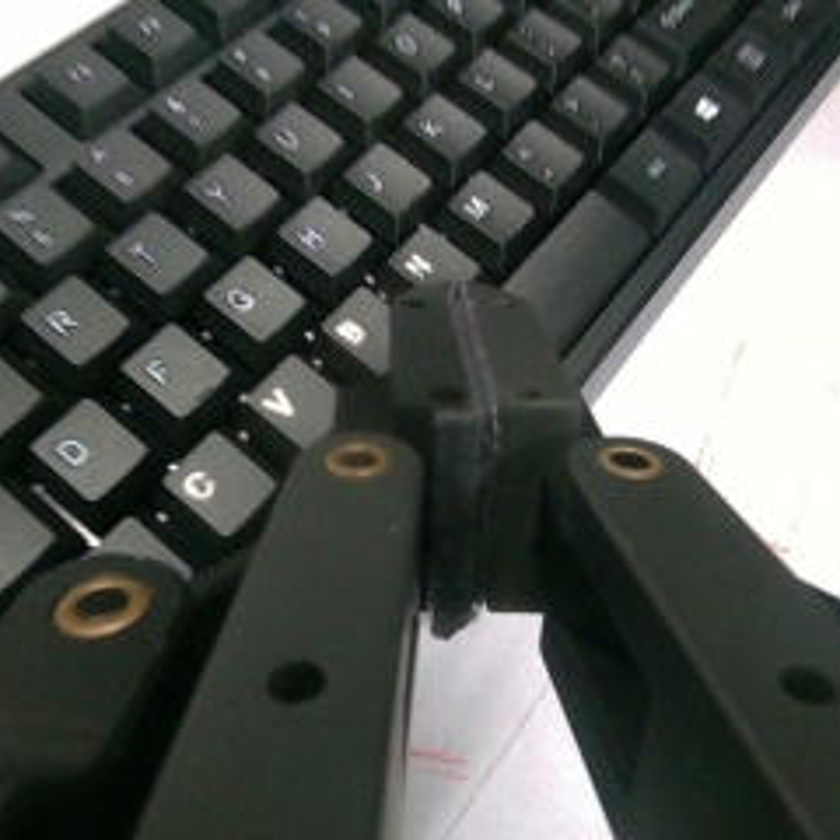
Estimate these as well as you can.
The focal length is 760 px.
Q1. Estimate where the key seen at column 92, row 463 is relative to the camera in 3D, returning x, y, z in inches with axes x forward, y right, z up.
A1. (4.7, -1.9, -0.3)

